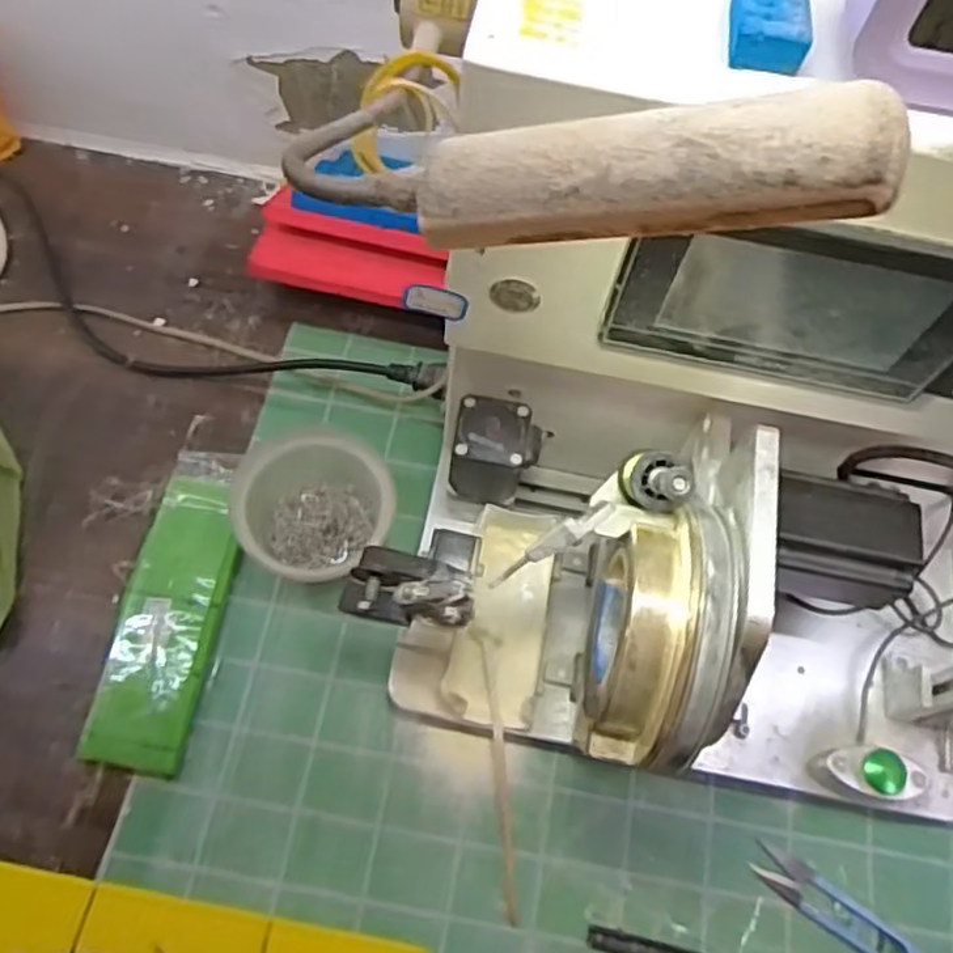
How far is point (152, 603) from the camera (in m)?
0.498
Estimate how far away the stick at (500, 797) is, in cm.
47.9
